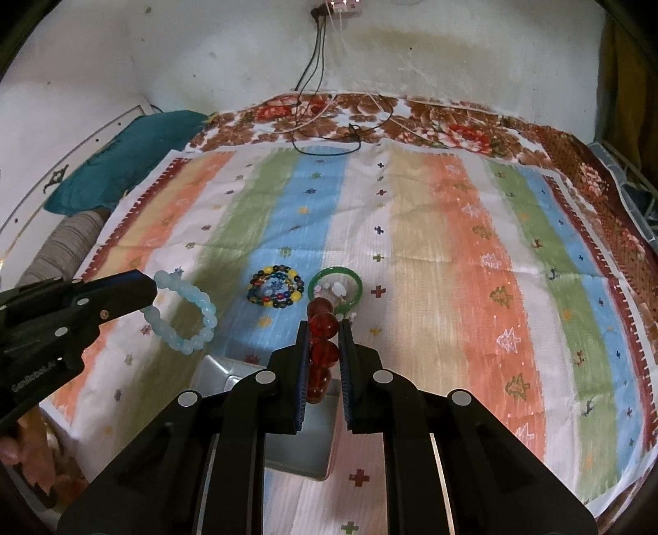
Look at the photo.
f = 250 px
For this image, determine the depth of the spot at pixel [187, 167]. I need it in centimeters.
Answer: Depth: 66 cm.
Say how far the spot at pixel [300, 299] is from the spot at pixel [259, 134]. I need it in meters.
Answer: They're about 0.65 m apart.
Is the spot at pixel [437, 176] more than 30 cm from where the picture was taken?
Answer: Yes
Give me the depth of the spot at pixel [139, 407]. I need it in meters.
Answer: Close to 0.23 m.
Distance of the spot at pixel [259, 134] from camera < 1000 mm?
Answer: Yes
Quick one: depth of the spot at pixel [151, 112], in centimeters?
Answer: 83 cm or so.
